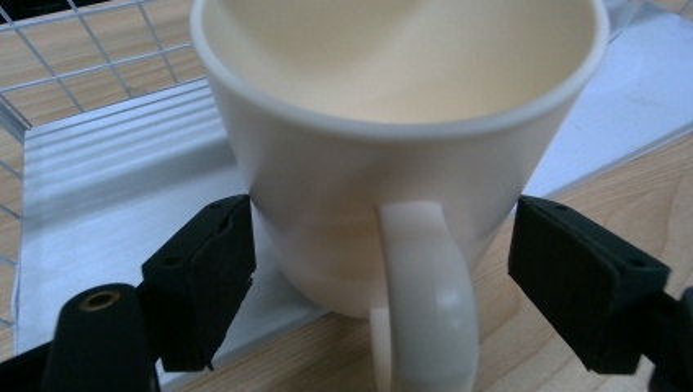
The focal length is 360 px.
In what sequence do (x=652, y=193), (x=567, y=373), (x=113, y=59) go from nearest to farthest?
(x=567, y=373) → (x=652, y=193) → (x=113, y=59)

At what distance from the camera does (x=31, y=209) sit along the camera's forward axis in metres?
0.15

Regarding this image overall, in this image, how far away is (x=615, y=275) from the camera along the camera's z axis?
0.06m

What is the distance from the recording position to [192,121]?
0.18m

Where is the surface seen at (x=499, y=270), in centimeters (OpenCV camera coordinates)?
(6.5, 3.2, 15.2)

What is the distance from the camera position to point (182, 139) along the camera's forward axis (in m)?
0.18

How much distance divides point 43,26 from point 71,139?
6.14 inches

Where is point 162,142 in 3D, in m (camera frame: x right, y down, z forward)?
(-0.091, -0.027, 0.175)

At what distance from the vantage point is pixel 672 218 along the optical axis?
0.17m

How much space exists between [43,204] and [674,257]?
27.8 centimetres

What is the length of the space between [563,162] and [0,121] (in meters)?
0.27

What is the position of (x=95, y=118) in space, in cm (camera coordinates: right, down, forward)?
(-13.3, -4.1, 18.6)

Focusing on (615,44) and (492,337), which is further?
(615,44)

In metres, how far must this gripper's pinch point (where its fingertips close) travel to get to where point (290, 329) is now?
0.05

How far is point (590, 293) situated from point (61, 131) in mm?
230

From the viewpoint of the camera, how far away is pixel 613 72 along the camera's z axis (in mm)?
202

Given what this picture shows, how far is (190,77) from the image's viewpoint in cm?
22.5

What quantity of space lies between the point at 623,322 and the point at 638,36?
0.801ft

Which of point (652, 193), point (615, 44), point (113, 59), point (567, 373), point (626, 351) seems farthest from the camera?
point (113, 59)

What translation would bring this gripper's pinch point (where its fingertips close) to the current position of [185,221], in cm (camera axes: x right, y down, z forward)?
(-7.8, 0.3, 3.6)

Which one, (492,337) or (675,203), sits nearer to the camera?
(492,337)

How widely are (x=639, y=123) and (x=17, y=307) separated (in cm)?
28.7

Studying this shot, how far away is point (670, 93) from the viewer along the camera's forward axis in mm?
191

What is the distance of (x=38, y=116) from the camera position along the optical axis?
0.678 ft

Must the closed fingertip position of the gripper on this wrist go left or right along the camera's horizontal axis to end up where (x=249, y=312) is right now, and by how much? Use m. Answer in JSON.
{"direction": "left", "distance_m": 0.045}

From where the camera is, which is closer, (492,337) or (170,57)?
(492,337)

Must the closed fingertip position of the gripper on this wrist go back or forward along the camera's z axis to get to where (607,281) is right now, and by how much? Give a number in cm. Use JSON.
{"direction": "back", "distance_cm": 5.2}
